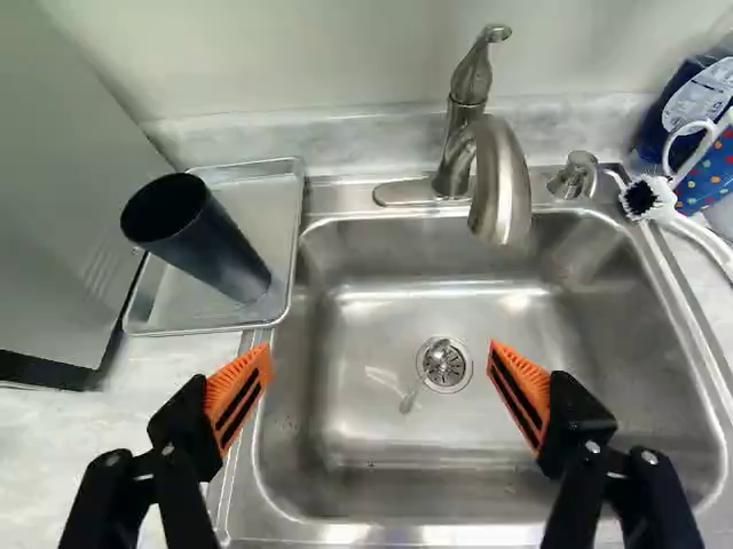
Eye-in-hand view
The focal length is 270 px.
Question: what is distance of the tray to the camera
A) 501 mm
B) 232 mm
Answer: A)

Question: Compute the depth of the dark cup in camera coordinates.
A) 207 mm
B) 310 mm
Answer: B)

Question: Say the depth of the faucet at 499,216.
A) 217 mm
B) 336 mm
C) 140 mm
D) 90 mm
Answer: A)

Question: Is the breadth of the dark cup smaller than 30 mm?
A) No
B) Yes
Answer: A)

